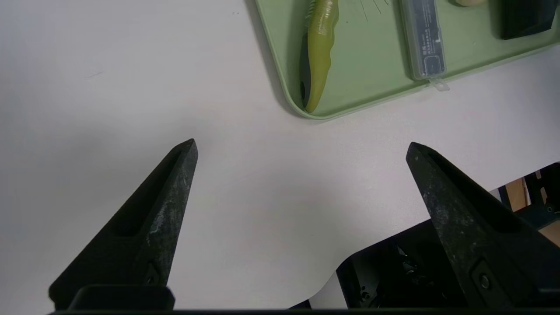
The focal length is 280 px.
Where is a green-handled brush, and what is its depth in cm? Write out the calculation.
Pixel: (317, 43)
Edge pixels: (301, 52), (329, 57)
Size in the image = √((329 - 301)² + (57 - 52)²) = 28 px
Real size ≈ 2.6 cm
Depth = focal length · real size / size in the image = 280 · 2.6 / 28 = 26.0 cm
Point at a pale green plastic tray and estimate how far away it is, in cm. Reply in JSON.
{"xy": [368, 80], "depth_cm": 29.0}
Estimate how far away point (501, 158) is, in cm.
33.7
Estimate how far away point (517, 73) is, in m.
0.339
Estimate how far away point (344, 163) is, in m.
0.290
